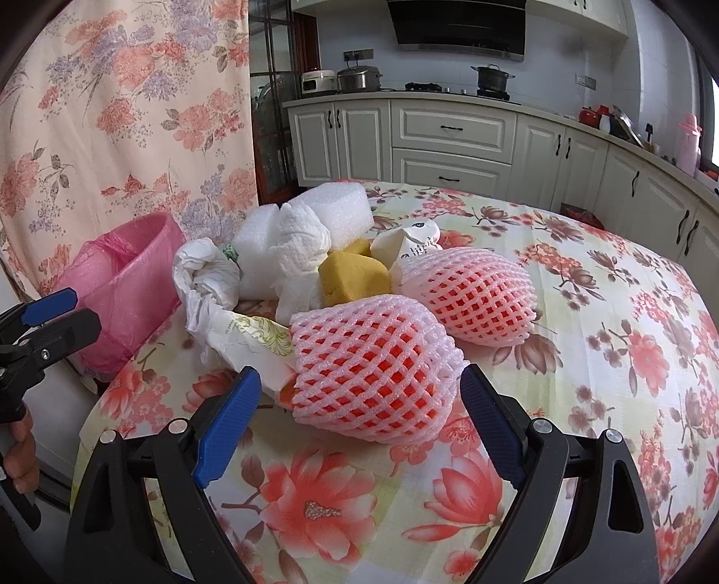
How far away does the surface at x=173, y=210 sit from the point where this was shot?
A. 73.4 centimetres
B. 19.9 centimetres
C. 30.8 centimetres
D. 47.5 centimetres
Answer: D
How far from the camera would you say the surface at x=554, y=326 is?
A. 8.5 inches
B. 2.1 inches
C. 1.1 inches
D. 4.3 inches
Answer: A
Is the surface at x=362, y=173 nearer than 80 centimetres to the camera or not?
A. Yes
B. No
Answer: B
